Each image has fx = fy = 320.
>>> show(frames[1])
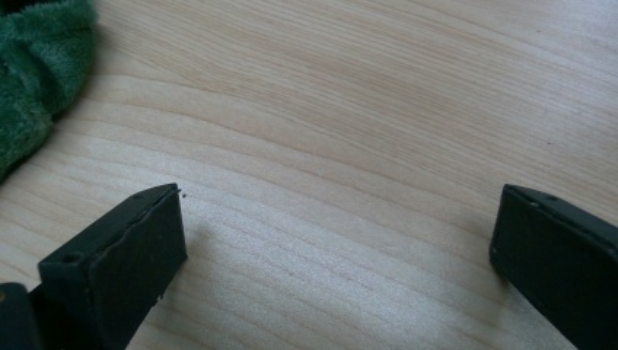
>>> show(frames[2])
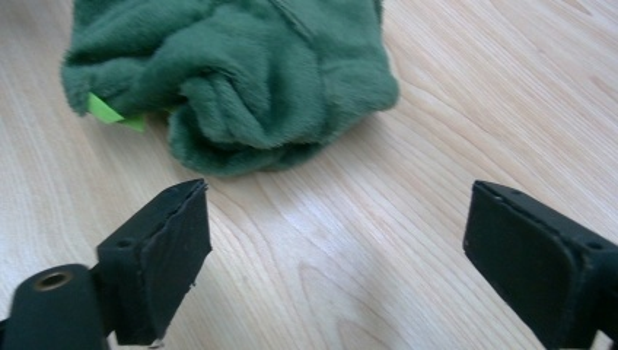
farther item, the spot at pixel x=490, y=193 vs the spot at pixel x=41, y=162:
spot at pixel x=41, y=162
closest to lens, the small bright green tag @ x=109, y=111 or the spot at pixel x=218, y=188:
small bright green tag @ x=109, y=111
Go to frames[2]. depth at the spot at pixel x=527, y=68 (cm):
20.6
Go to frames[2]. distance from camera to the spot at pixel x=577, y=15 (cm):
23.1
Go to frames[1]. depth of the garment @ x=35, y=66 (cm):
11.0
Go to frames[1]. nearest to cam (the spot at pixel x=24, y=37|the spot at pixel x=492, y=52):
spot at pixel x=24, y=37
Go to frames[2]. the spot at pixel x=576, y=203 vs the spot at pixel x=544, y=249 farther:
spot at pixel x=576, y=203
